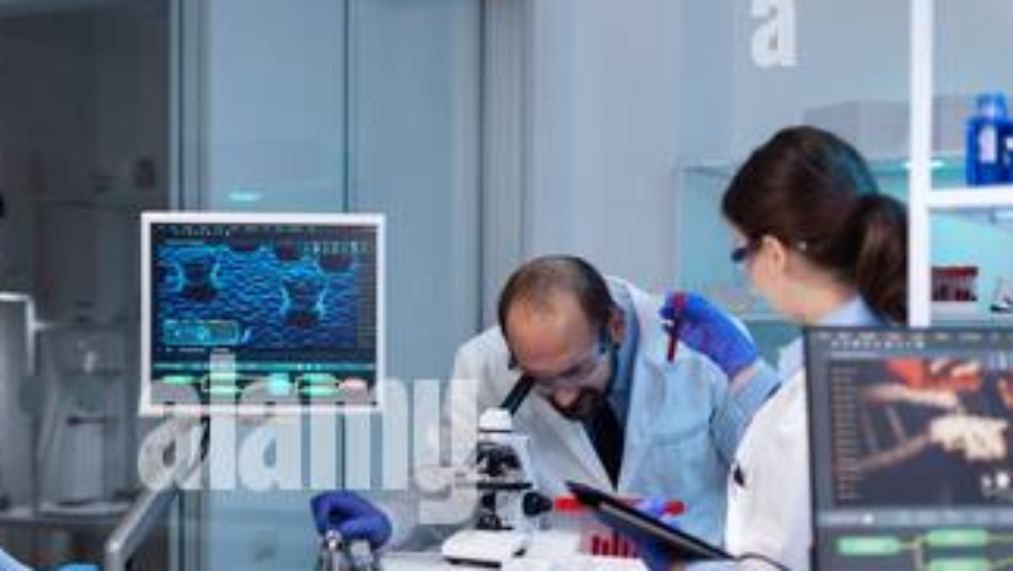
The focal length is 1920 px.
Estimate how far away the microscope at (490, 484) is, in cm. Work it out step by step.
Edge pixels: (530, 377), (476, 566)
Physical size ≈ 33.6 cm
Size in pixels = √((530 − 476)² + (566 − 377)²) = 197 px
Distance = focal length × physical size ÷ size in pixels = 1920 × 33.6 ÷ 197 = 327.5 cm
